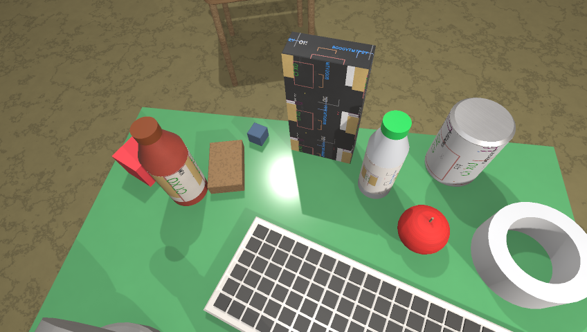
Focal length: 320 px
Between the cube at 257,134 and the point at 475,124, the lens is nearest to the point at 475,124.
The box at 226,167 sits 47.1 cm from the camera.
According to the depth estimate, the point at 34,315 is 110.1 cm from the camera.
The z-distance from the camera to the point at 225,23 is 184.1 cm.
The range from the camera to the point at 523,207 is 39.0 cm.
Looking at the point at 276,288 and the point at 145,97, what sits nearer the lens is the point at 276,288.
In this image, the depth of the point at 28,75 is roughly 170.4 cm.
